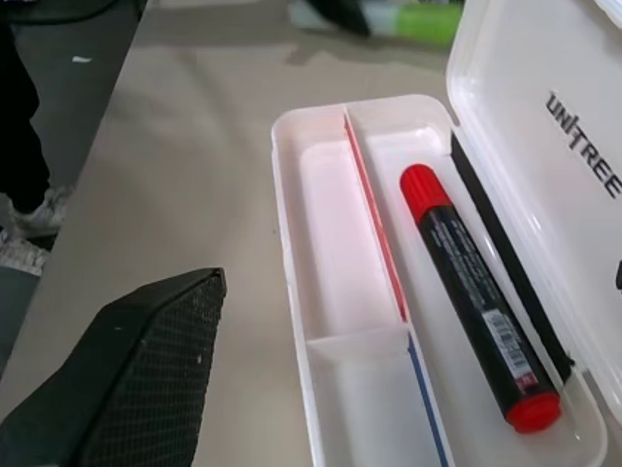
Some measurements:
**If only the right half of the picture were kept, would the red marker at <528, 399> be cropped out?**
no

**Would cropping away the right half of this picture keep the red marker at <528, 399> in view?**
no

